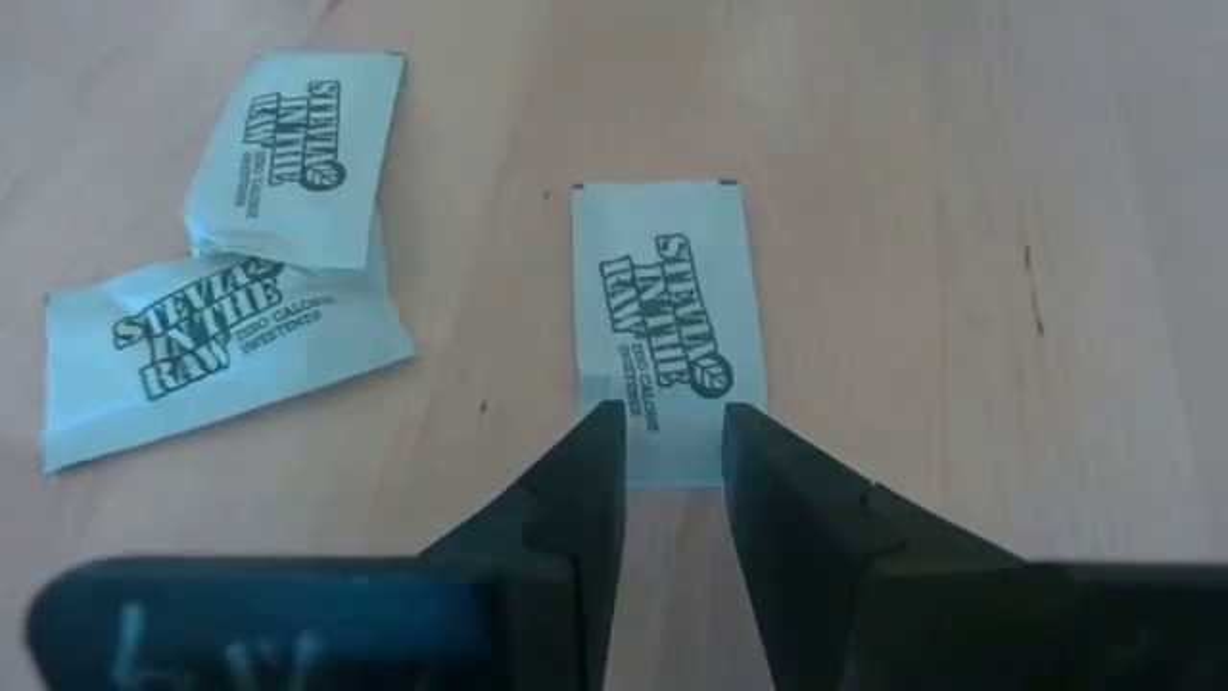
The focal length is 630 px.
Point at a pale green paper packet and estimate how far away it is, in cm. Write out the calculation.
Position in the image: (666, 309)
Edges: (576, 339), (758, 331)
Span in pixels = √((758 − 576)² + (339 − 331)²) = 182 px
True span ≈ 3.5 cm
Depth = focal length × true span ÷ span in pixels = 630 × 3.5 ÷ 182 = 12.1 cm
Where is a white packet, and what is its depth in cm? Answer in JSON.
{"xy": [279, 204], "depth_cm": 11.7}
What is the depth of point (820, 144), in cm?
13.9
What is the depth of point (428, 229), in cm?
12.5
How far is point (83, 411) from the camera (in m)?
0.11
